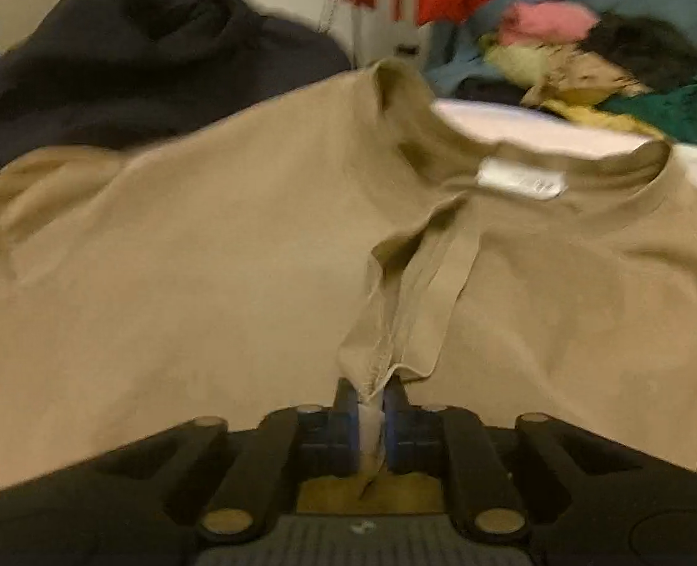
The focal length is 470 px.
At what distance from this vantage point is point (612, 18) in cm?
86.1

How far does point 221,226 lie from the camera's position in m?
0.215

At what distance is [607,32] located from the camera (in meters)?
0.839

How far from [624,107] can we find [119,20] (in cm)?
89.5

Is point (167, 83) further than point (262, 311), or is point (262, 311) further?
point (167, 83)

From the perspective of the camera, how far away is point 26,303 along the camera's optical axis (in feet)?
0.577

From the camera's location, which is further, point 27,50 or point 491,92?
point 491,92

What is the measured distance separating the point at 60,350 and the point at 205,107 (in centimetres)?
20.9

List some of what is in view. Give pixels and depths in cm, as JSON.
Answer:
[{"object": "tan shirt", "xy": [232, 278], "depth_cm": 19.2}]

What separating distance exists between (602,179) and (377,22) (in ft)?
2.320

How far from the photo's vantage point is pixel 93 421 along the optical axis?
0.462ft

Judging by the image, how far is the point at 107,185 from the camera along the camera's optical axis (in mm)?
229

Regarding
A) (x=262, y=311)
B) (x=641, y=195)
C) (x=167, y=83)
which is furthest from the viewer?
(x=167, y=83)

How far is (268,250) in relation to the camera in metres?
0.203

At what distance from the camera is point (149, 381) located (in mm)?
155

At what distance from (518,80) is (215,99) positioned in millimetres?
817

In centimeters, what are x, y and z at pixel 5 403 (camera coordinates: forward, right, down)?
(14.3, -13.7, 4.8)

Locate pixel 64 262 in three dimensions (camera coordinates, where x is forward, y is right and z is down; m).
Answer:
(0.196, -0.139, -0.010)
